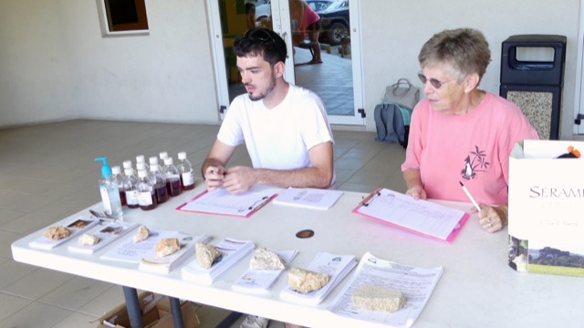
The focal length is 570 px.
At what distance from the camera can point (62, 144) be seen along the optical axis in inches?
259

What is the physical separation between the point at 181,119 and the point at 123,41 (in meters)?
1.27

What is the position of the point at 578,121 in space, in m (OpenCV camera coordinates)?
(2.49, -0.37, 4.98)

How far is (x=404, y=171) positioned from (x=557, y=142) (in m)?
0.88

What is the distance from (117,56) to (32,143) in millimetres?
1579

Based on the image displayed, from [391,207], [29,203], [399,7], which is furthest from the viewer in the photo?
[399,7]

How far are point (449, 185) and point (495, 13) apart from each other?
3.41 m

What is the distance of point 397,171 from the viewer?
181 inches

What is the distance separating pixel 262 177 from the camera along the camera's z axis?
7.32 feet

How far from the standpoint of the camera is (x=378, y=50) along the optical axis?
5.64m

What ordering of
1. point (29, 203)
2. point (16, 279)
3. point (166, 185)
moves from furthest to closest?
point (29, 203) > point (16, 279) > point (166, 185)

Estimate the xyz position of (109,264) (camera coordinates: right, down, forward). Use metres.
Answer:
(-0.53, 0.29, 1.68)

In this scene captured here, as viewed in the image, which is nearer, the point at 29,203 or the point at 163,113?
the point at 29,203

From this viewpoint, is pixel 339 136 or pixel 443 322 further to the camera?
pixel 339 136

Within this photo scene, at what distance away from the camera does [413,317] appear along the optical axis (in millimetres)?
1255

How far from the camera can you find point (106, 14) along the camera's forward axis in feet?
24.6

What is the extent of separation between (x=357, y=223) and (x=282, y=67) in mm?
895

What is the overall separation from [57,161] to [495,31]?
14.5ft

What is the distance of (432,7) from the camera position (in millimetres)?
5250

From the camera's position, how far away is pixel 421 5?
17.4 feet

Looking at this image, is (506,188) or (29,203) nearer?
(506,188)

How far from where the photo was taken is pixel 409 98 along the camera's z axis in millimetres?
5414

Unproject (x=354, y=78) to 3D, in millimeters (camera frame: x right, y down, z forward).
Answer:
(651, -894, 5961)
